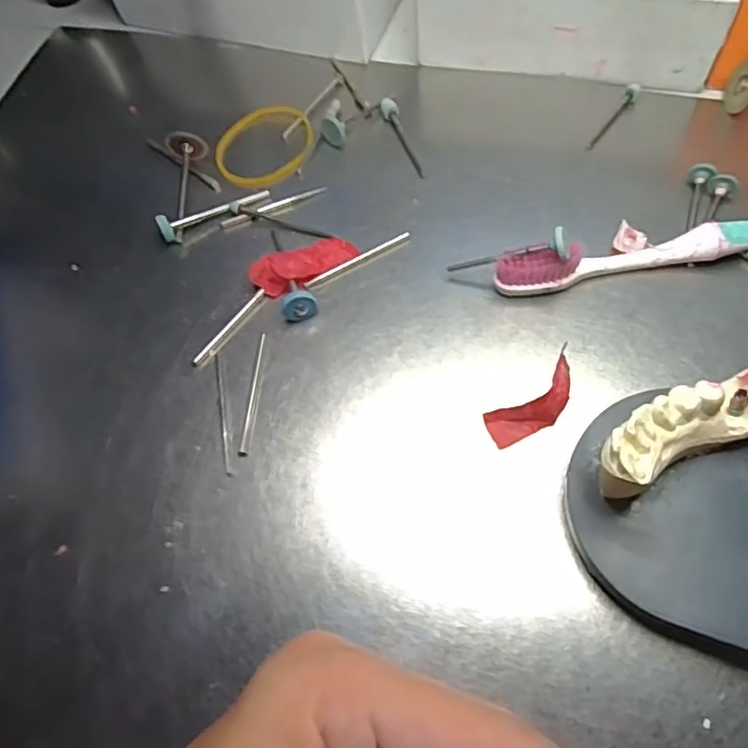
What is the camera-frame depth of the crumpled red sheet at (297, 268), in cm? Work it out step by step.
Edges: (252, 285), (344, 240)
True size across the line of sight ≈ 3.8 cm
Apparent size = sqrt((344 - 252)^2 + (285 - 240)^2) = 102 px
Focal length ≈ 590 px
Distance = focal length * true size / apparent size = 590 * 3.8 / 102 = 22.0 cm
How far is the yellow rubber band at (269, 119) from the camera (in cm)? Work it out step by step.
Edges: (216, 146), (314, 146)
True size across the line of sight ≈ 4.2 cm
Apparent size = 314 - 216 = 98 px
Distance = focal length * true size / apparent size = 590 * 4.2 / 98 = 25.3 cm
